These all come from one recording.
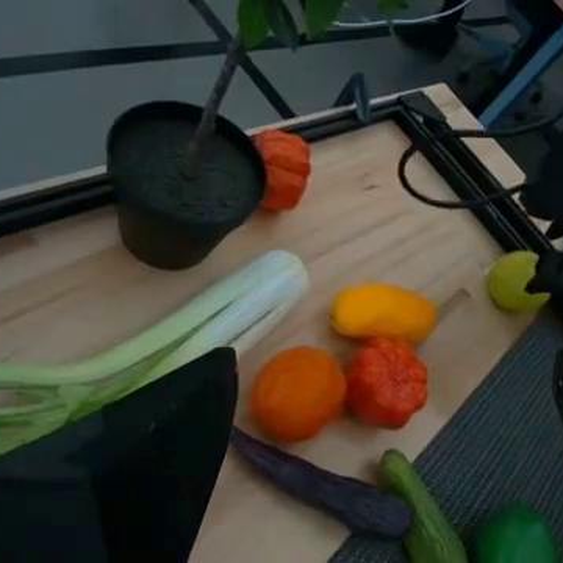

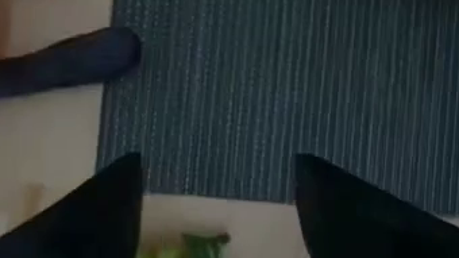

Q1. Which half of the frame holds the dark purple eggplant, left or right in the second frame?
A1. left

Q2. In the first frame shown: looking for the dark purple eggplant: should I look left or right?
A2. right

